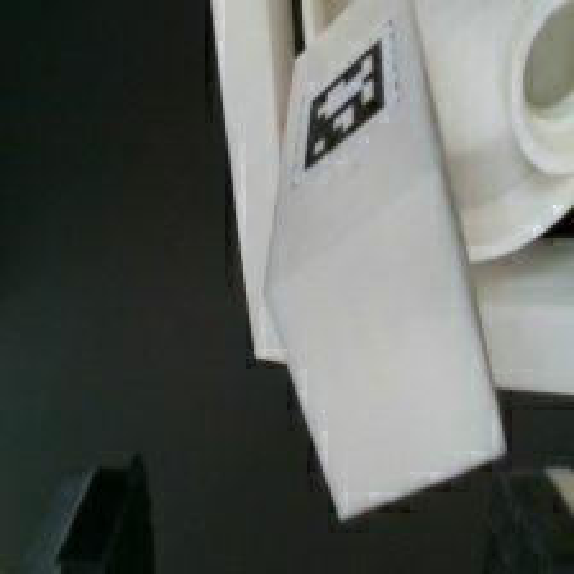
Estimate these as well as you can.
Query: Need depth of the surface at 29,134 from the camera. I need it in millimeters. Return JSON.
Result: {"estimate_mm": 218}
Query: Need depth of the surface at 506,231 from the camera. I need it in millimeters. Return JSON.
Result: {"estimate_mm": 144}
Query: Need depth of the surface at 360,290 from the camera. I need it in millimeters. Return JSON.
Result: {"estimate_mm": 79}
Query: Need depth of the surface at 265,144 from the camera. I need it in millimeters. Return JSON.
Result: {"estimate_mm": 148}
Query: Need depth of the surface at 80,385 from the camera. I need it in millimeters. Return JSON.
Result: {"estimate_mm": 263}
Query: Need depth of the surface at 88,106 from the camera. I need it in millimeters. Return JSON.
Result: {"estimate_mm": 203}
